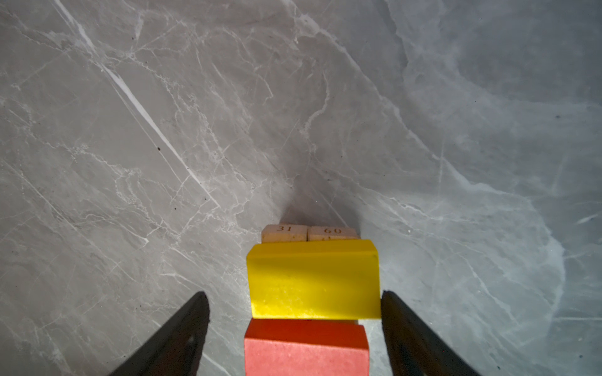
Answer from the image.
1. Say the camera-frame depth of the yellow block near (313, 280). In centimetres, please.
9.5 cm.
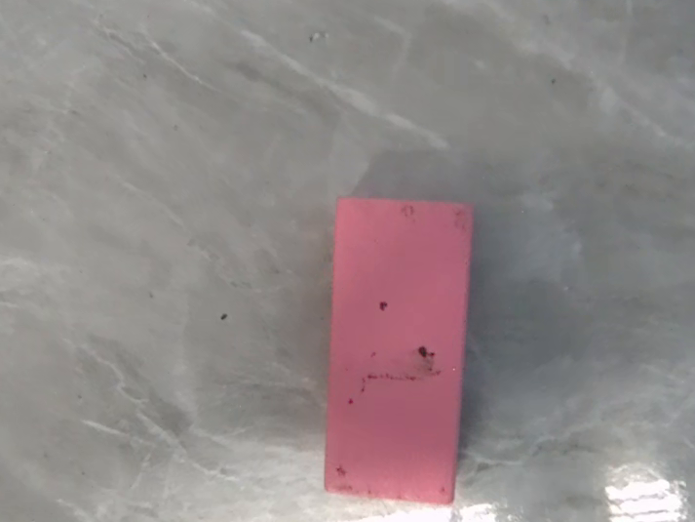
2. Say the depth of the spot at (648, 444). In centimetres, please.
14.3 cm.
